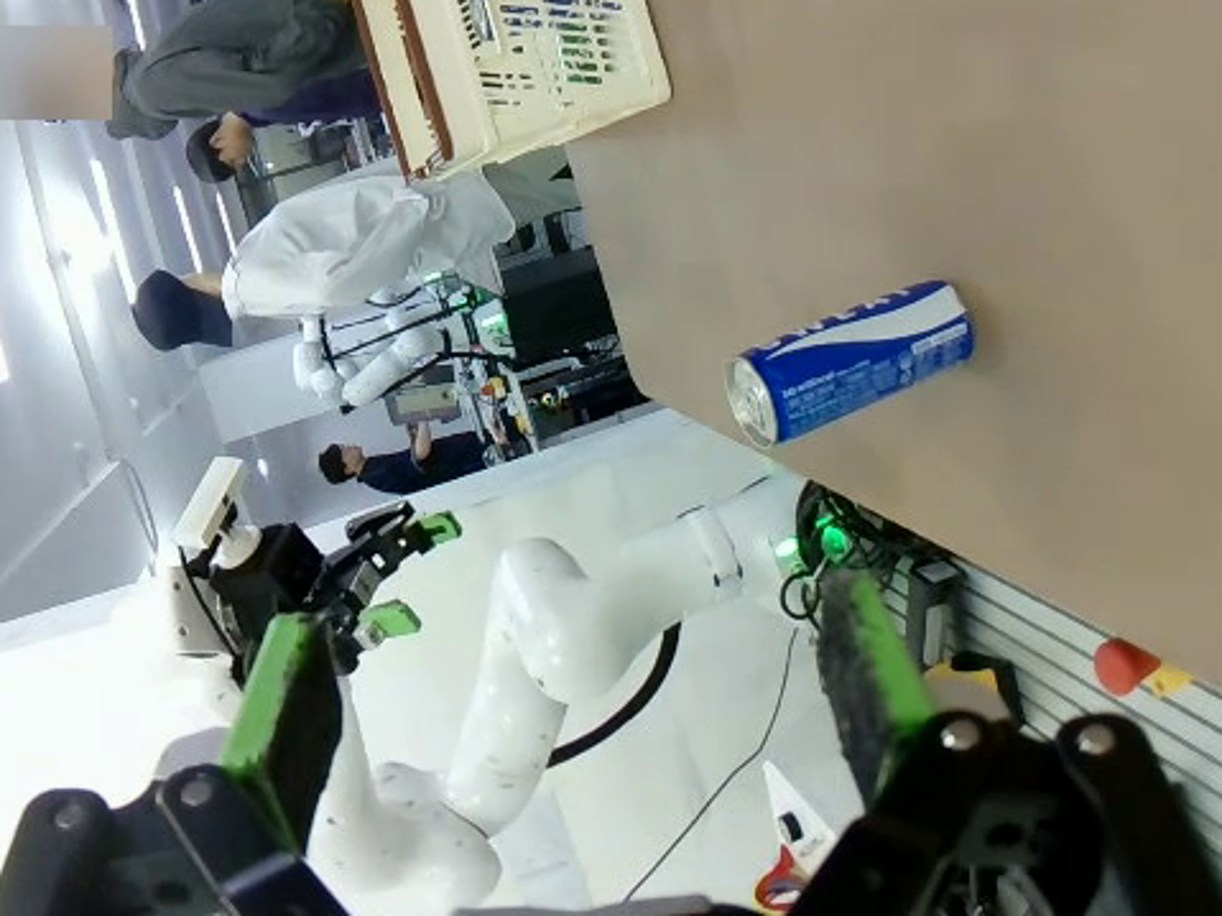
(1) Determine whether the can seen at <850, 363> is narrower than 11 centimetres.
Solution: yes
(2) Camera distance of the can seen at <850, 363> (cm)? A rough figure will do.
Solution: 46
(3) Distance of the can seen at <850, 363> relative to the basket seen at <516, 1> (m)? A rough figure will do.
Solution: 0.44
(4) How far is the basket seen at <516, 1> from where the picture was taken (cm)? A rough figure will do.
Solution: 71
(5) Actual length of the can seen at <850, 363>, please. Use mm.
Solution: 140
